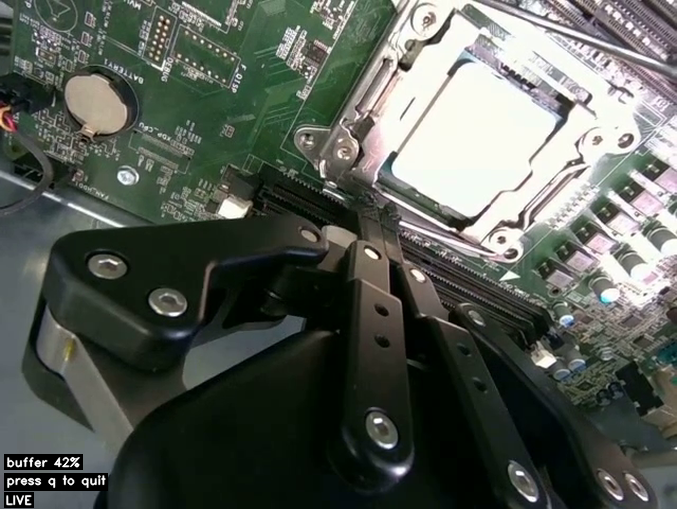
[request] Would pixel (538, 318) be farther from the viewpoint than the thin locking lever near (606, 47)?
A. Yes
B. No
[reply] A. Yes
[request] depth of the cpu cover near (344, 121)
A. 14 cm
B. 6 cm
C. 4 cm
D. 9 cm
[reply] A. 14 cm
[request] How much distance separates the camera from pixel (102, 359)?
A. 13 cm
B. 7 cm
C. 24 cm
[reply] B. 7 cm
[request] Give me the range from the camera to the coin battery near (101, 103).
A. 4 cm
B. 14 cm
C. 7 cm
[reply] B. 14 cm
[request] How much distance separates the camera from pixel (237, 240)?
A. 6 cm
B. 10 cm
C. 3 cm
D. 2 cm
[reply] B. 10 cm
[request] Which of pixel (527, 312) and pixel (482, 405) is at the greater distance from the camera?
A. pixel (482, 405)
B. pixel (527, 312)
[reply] B. pixel (527, 312)
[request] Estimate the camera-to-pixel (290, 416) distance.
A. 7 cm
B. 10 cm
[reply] A. 7 cm
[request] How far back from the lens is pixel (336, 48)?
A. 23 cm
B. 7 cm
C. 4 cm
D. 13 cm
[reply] D. 13 cm
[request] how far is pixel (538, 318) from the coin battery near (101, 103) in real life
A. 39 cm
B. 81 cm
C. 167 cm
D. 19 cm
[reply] D. 19 cm
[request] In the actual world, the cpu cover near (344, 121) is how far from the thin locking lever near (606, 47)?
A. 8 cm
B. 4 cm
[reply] A. 8 cm
